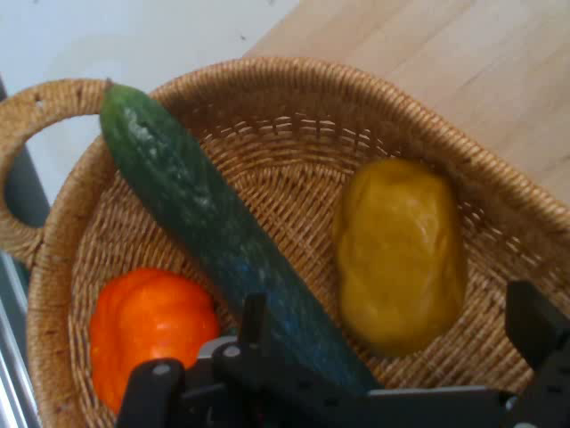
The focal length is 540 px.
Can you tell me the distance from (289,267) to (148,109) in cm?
9.5

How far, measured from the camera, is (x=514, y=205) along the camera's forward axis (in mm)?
235

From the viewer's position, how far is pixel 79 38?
36.5 cm

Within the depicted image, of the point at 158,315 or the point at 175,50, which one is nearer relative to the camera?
the point at 158,315

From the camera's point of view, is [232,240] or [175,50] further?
[175,50]

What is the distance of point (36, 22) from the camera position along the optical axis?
1.234 ft

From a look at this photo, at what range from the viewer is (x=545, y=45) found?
0.276m

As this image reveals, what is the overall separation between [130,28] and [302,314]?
228mm

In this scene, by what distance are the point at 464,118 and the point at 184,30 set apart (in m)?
0.179

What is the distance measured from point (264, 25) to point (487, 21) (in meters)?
0.125

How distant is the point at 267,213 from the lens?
1.015ft

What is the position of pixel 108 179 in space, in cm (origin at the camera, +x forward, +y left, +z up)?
(29.9, 9.8, 1.9)

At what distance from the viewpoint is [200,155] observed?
0.780ft

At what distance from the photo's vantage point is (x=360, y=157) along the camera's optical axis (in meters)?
0.286

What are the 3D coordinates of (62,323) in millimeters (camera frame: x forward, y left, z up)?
(296, 121, -60)

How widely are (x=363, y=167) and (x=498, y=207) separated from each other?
64mm

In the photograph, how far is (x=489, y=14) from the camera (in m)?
0.285

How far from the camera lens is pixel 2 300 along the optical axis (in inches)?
13.71

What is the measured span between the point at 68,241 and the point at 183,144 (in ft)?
0.357

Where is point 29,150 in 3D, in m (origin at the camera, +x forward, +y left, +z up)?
(0.372, 0.175, 0.043)

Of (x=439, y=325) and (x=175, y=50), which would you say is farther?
(x=175, y=50)
